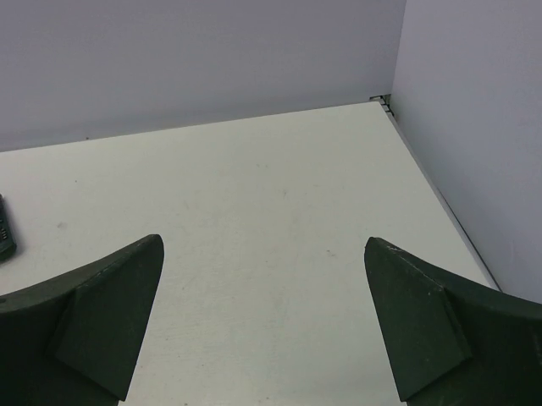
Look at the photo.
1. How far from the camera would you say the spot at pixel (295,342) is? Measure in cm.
38.2cm
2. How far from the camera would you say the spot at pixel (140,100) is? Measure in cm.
70.9cm
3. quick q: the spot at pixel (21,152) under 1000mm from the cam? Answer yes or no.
yes
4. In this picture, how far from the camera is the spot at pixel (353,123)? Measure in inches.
26.3in
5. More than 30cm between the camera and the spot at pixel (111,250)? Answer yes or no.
yes
